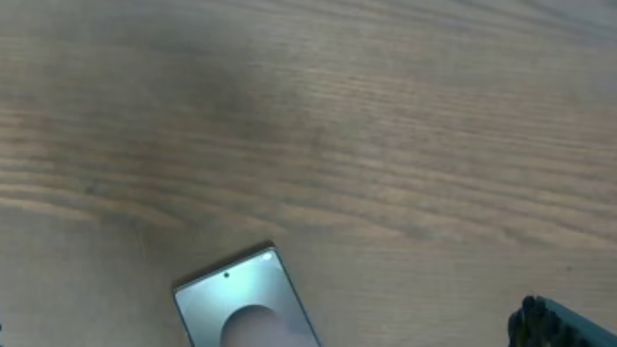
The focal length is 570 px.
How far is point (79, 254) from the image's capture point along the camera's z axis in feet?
1.236

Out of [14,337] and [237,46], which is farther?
[237,46]

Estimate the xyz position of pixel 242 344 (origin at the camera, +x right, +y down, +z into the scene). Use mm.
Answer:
(-43, 109, 372)

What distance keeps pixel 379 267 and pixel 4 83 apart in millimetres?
311

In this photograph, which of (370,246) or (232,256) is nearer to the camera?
(232,256)

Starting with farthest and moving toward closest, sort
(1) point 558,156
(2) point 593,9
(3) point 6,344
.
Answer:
1. (2) point 593,9
2. (1) point 558,156
3. (3) point 6,344

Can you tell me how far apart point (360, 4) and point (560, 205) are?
0.767ft

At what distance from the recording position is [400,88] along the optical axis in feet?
1.580

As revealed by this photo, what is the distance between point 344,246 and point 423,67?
0.578ft

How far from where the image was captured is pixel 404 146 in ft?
1.515

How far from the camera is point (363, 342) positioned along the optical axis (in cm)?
40.1

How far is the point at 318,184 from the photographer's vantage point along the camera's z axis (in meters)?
0.434

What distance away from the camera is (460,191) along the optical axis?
45.8 cm

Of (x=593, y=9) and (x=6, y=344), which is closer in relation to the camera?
(x=6, y=344)

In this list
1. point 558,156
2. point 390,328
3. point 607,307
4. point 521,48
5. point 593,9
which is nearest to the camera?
point 390,328

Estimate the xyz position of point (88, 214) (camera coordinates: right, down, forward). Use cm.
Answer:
(-15.4, 2.9, 38.7)

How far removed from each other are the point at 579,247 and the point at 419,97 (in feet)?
0.548

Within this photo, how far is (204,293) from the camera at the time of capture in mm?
377

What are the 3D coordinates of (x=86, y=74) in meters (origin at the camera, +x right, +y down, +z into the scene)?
(-0.173, -0.077, 0.424)

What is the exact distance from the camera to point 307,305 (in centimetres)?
40.0

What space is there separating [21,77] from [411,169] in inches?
12.13

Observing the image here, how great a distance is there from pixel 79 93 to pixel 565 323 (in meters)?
0.397

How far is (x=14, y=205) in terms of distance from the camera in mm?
377
